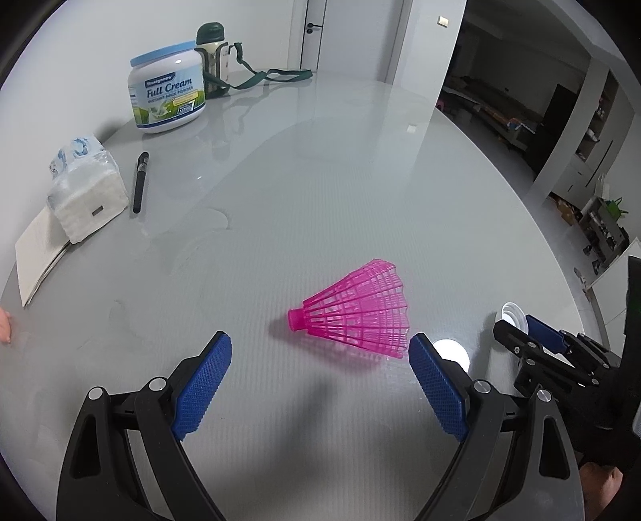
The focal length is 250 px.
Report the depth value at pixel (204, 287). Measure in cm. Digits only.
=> 16.9
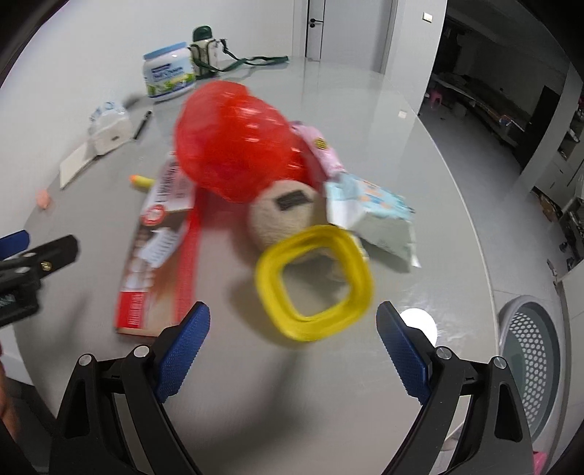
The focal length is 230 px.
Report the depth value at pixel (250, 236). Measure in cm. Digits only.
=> 20.2
